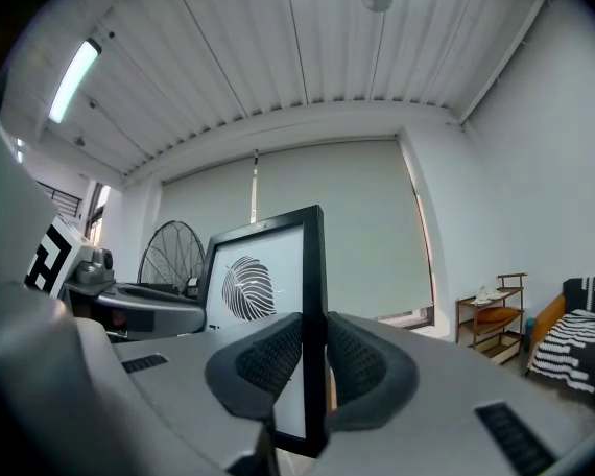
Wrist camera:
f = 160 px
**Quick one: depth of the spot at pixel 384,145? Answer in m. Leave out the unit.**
1.81

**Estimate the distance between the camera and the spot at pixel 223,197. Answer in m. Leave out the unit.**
2.14

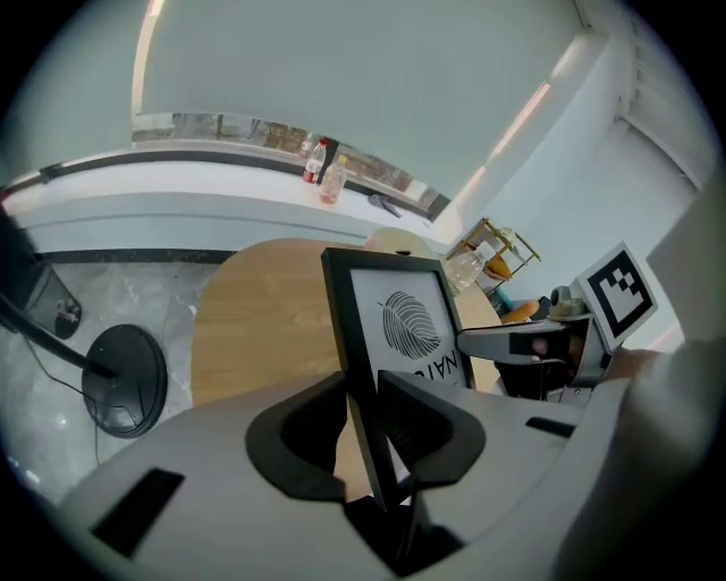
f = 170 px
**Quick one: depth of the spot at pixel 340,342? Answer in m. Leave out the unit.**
0.11

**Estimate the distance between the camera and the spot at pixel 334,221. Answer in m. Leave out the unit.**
0.73

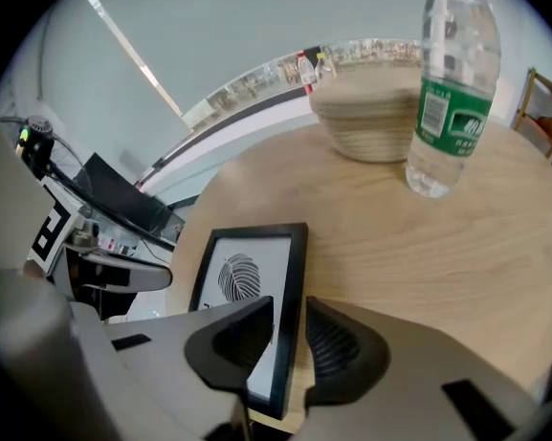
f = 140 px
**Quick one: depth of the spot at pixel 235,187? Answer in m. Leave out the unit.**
0.28

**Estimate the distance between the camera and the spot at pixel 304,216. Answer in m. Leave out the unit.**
0.18

